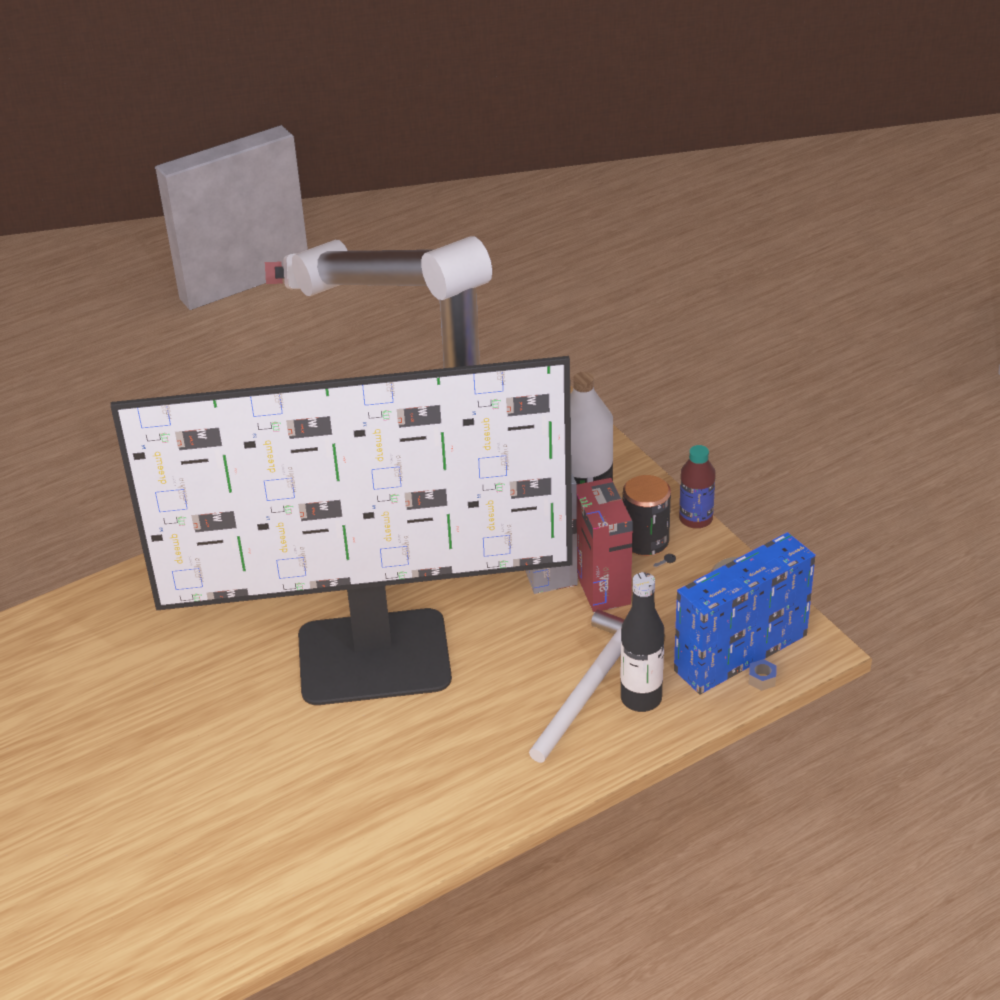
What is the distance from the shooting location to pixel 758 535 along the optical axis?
3950 mm

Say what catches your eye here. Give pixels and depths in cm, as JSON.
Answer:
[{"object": "box", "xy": [603, 545], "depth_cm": 265.5}, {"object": "can", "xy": [648, 513], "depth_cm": 276.9}]

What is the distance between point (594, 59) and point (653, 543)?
2492mm

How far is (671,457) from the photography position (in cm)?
416.1

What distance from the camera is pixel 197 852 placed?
2.42 metres

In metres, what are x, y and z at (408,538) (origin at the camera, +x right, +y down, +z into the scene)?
(-0.128, 0.054, 2.534)

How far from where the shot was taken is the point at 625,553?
2.68 m

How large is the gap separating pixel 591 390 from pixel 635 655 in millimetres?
414

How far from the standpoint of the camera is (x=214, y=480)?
2.42 metres

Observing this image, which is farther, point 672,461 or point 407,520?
point 672,461

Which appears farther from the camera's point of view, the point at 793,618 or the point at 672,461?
the point at 672,461

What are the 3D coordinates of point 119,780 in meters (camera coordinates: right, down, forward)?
(-0.530, 0.391, 2.523)

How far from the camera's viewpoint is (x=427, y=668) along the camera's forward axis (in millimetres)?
2651

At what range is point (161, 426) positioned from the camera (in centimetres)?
235.6

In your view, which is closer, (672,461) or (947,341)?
(672,461)

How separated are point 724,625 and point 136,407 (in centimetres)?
86.3

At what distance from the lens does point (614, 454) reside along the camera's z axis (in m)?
3.02

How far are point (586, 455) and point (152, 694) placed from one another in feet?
2.40
